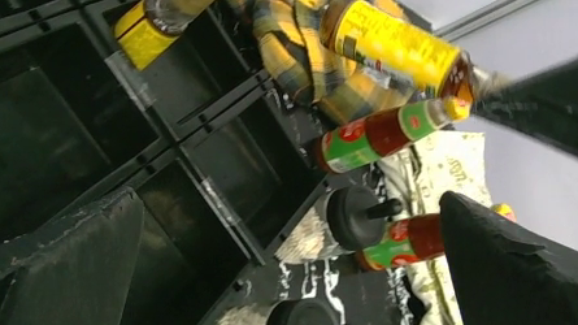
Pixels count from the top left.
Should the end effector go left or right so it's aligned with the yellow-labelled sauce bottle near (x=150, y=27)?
Left

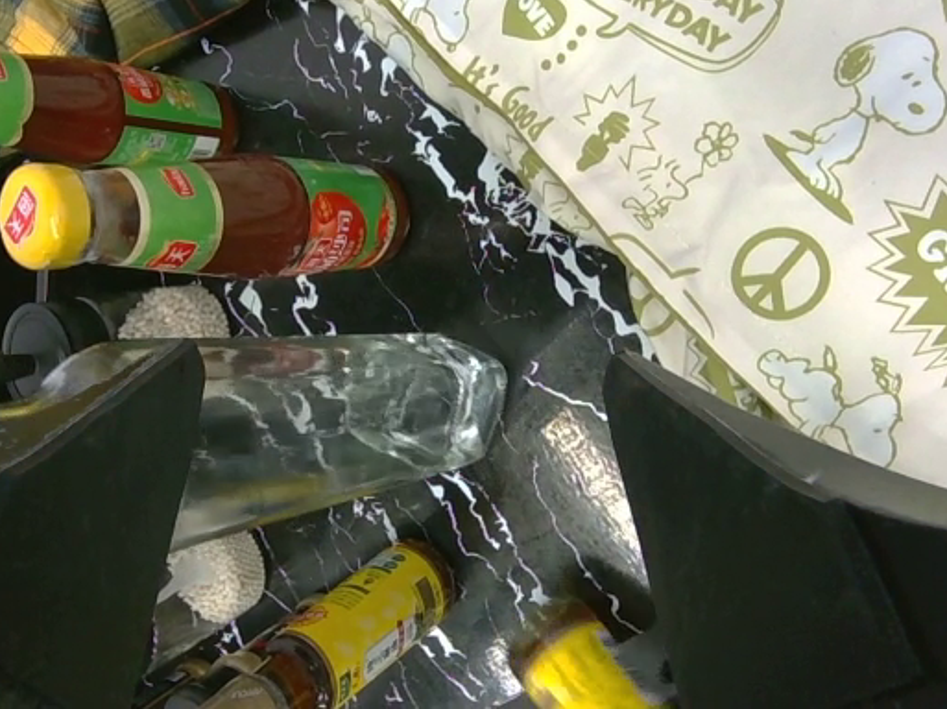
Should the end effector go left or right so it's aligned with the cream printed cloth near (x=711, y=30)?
Right

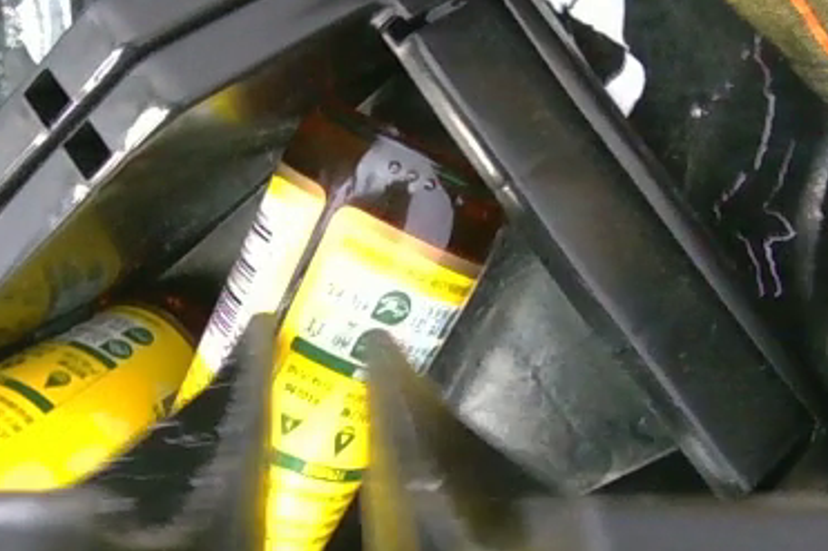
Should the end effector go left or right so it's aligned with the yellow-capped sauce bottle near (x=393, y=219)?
Right

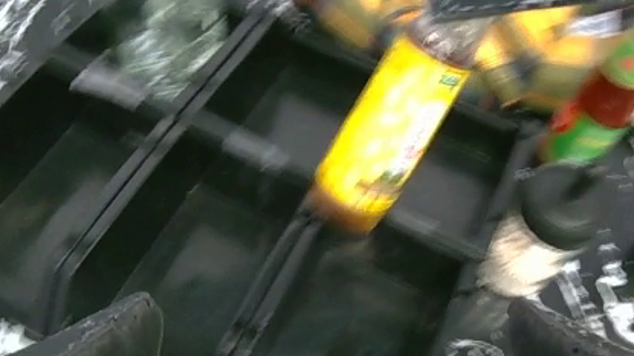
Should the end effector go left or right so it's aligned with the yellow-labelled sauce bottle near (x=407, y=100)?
Right

